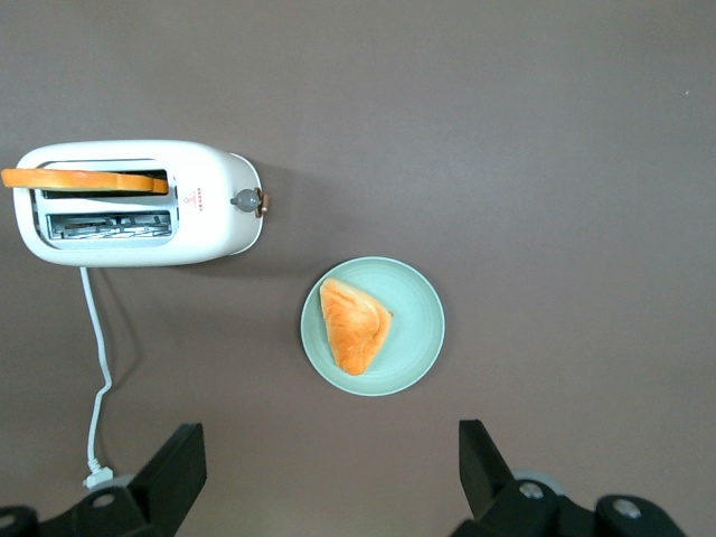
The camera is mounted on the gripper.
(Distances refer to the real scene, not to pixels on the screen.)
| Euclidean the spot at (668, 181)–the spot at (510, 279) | 0.257 metres |
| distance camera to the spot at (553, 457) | 0.650 metres |
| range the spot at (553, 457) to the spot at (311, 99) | 0.631 metres |
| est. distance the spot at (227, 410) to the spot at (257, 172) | 0.349 metres |
